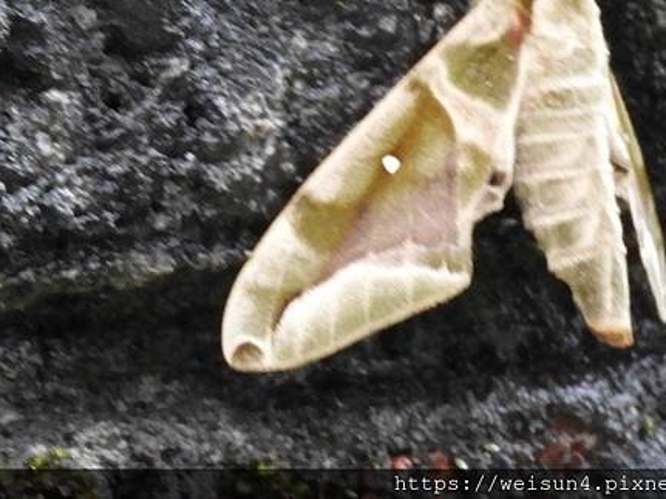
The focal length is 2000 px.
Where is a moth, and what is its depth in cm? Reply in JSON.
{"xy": [462, 173], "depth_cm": 17.1}
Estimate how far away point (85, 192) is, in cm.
16.3
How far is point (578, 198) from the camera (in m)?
0.172
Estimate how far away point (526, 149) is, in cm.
17.5
